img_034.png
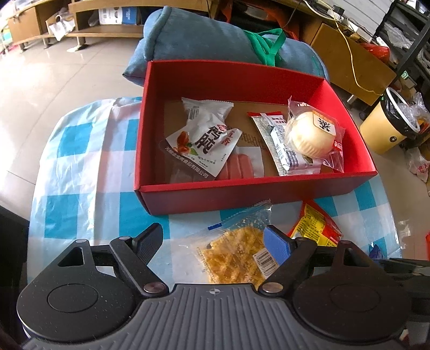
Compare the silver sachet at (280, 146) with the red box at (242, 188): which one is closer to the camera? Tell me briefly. The closer one is the red box.
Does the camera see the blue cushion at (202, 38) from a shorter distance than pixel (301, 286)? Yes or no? no
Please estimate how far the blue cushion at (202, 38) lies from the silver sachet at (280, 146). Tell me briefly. It's about 189 millimetres.
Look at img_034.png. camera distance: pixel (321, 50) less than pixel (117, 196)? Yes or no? no
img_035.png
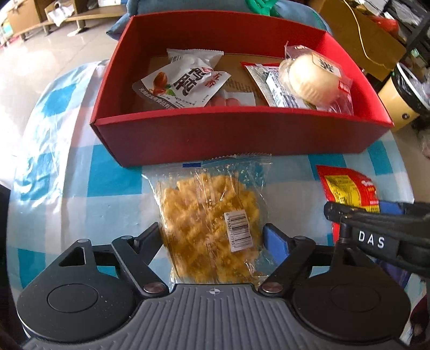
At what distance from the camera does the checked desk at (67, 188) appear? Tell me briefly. Around 157 millimetres.
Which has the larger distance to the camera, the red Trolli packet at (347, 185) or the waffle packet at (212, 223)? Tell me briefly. My answer is the red Trolli packet.
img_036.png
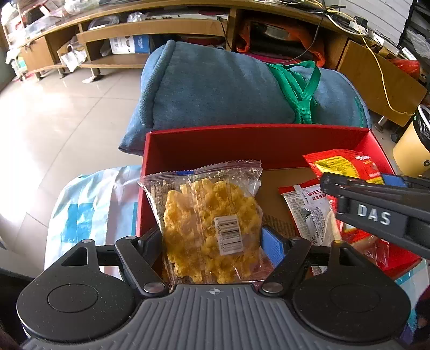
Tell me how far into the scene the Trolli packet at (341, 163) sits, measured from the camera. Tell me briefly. 154 millimetres or so.
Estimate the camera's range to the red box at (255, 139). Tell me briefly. Roughly 205 millimetres from the viewpoint.
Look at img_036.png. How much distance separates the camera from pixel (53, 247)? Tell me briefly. It's roughly 188 millimetres from the lens.
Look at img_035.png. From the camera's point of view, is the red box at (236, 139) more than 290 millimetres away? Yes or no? no
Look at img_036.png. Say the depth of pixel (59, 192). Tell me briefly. The camera is 503 millimetres from pixel (59, 192).
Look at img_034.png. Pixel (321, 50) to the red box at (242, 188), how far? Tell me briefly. Estimated: 758 millimetres.
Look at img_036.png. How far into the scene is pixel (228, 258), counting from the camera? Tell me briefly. 121 millimetres from the camera.
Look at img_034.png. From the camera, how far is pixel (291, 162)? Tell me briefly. Roughly 222 millimetres.
